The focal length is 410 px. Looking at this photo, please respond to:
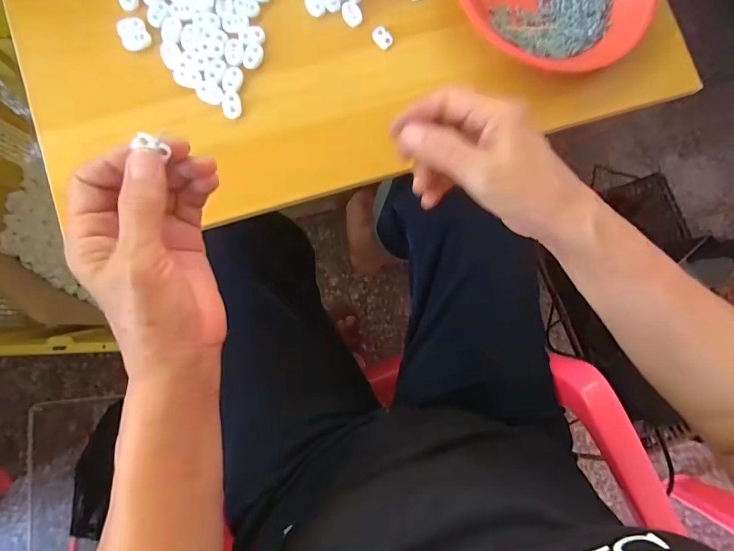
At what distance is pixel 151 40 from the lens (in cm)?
35.3

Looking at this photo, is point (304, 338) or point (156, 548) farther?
point (304, 338)

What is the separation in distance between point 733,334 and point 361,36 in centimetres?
37.4

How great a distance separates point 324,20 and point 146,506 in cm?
40.0

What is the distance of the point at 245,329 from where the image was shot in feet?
1.550

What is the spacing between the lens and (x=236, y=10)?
36.0 cm

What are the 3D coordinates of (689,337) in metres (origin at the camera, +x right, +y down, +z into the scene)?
(0.214, 0.041, 0.273)

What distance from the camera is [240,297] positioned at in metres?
0.473

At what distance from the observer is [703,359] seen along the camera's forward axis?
27.6cm

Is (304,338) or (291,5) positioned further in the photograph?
(304,338)

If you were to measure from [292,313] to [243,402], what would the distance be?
11.7cm

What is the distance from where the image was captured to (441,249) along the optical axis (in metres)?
0.431

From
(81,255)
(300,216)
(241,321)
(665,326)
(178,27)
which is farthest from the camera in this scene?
(300,216)

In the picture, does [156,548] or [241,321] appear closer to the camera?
[156,548]

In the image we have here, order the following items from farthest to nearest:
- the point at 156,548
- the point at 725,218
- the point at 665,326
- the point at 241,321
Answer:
the point at 725,218
the point at 241,321
the point at 665,326
the point at 156,548

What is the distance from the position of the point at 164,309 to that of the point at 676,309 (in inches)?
12.18

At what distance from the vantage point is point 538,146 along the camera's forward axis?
263 millimetres

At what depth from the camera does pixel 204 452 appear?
262 mm

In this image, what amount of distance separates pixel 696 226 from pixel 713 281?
0.447 ft

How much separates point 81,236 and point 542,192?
0.271m

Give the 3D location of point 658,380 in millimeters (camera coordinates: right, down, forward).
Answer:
(219, 79, 308)

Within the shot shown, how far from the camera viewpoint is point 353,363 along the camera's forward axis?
0.533 meters

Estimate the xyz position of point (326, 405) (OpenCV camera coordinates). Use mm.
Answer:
(-50, 159, 503)
